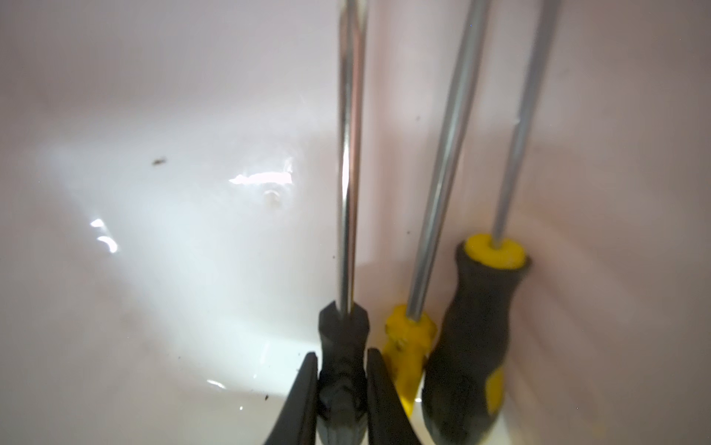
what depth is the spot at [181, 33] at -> 6.4 cm
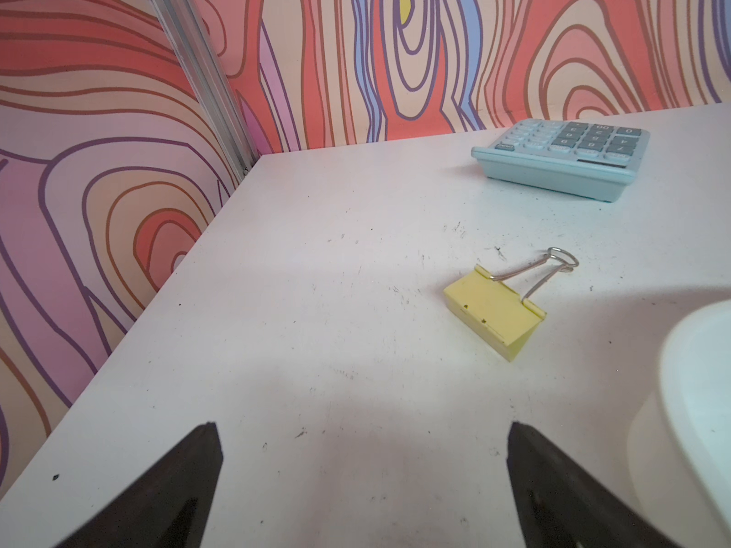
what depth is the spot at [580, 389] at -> 16.9 cm
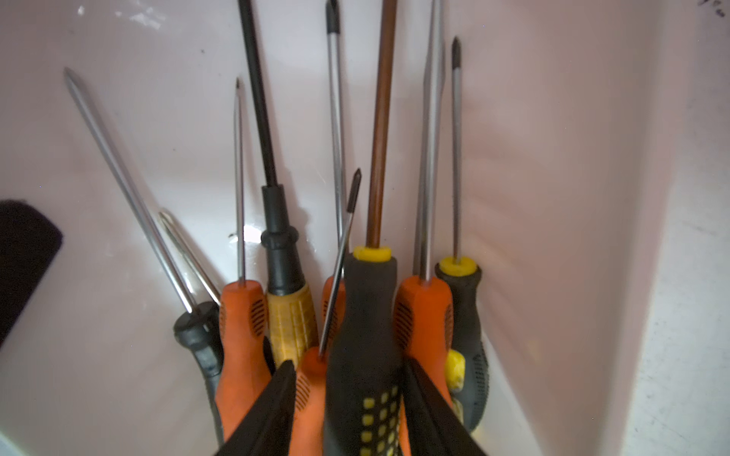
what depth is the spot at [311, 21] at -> 9.6 cm
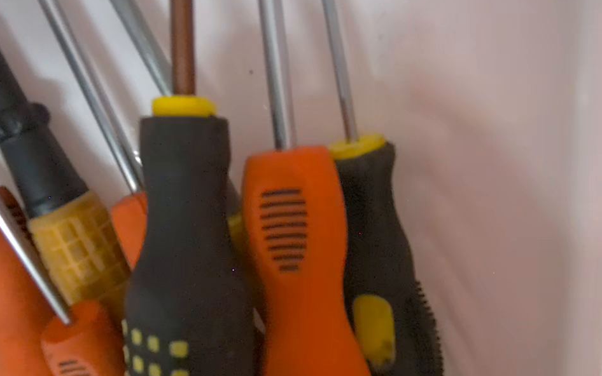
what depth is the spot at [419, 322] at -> 11.3 cm
